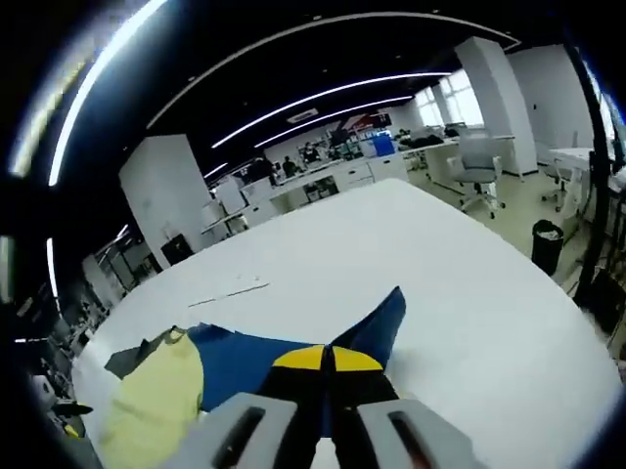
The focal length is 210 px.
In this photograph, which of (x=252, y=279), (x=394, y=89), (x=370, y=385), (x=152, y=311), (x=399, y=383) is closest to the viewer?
(x=370, y=385)

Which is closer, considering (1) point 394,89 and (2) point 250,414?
(2) point 250,414

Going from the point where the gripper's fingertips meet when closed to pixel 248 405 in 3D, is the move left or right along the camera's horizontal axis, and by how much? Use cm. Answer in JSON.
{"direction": "left", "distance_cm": 3.6}

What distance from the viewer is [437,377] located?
0.150 m

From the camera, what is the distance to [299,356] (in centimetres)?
9.1

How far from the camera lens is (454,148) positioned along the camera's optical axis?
1.979 m

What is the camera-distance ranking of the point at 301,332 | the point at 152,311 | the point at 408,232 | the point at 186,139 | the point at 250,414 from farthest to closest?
the point at 186,139 → the point at 152,311 → the point at 408,232 → the point at 301,332 → the point at 250,414

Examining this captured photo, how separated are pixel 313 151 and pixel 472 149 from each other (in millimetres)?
4544

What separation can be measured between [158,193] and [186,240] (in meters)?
0.817

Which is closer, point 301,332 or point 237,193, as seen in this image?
point 301,332

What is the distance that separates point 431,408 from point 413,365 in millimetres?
55

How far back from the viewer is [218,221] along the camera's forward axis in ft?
7.868

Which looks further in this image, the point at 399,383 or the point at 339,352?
the point at 399,383

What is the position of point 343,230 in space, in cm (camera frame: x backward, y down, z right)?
(-56.2, -5.7, 5.4)

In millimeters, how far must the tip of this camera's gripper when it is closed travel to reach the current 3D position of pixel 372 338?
24

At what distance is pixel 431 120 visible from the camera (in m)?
4.722

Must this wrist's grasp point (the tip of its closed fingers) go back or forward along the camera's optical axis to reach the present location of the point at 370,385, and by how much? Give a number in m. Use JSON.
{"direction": "back", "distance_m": 0.061}

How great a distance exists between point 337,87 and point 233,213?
3.871 metres

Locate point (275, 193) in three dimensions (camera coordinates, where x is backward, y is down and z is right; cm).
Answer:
(-236.6, -68.6, -58.7)

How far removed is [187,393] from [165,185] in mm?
3001

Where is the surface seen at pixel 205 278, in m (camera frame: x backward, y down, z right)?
(-0.652, 0.101, -0.426)

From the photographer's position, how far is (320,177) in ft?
7.656

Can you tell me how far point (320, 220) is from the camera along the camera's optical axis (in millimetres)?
733

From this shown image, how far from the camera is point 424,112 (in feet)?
16.054

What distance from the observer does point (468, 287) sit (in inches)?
8.92

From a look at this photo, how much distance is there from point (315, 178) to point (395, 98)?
525.6 centimetres

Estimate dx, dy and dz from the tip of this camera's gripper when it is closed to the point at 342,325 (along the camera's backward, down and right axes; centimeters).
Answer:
(-13.8, 4.6, 1.4)
